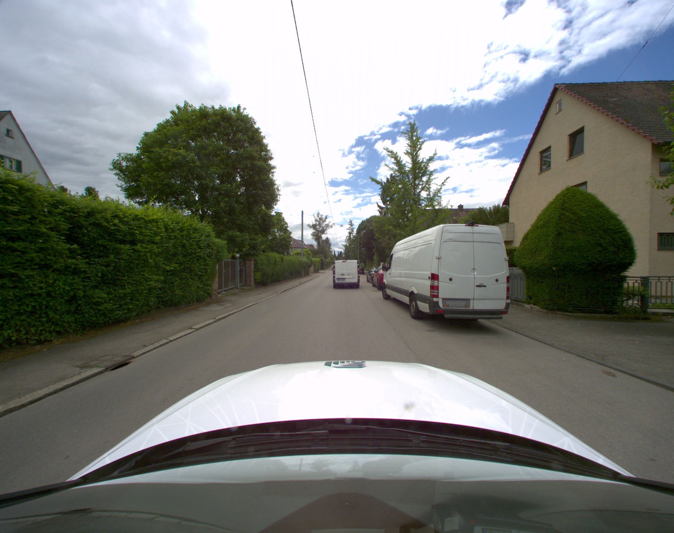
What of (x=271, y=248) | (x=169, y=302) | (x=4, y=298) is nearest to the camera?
(x=4, y=298)

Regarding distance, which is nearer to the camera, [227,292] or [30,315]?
[30,315]

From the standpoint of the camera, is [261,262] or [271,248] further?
[271,248]

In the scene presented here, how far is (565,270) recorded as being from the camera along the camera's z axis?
7.39m

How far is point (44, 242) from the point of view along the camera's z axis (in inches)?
177

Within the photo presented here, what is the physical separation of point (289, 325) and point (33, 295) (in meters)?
4.79

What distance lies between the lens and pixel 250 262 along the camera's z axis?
16.0 metres

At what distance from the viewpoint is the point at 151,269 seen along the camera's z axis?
7114mm

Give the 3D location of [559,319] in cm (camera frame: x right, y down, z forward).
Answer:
(592, 146, 686)

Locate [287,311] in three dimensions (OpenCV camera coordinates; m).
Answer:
(-1.87, 1.58, 8.70)

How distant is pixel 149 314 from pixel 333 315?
217 inches

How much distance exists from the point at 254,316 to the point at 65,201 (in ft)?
16.3

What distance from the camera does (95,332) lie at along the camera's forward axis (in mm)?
5694

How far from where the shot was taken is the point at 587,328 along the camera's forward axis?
5.90 metres

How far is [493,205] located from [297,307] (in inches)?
1292

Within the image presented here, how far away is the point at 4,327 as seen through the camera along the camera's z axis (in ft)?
13.8

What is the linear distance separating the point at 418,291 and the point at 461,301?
123 cm

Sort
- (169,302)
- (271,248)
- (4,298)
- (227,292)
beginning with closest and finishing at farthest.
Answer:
(4,298), (169,302), (227,292), (271,248)

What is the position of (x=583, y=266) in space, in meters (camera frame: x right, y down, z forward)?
(6.89, 0.05, 7.18)

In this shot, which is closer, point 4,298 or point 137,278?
point 4,298

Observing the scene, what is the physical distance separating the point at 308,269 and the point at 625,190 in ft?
114

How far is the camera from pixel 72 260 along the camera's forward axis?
16.9ft

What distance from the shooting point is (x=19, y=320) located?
438 cm
